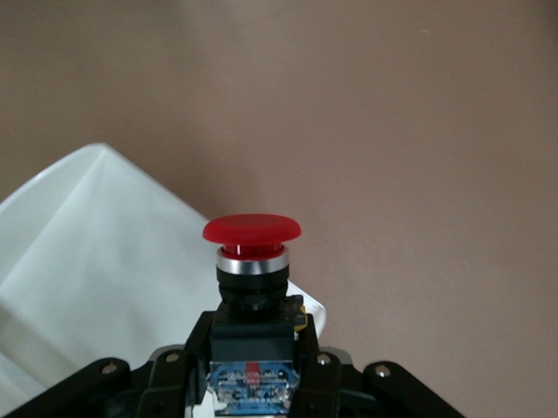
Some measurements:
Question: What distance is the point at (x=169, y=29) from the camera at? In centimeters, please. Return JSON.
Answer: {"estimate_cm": 47.4}

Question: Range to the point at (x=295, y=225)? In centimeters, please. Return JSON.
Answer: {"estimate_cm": 14.1}

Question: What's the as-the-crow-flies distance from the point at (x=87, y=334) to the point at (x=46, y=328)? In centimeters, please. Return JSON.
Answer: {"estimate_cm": 4.2}

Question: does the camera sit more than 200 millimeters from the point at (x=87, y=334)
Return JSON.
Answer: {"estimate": true}

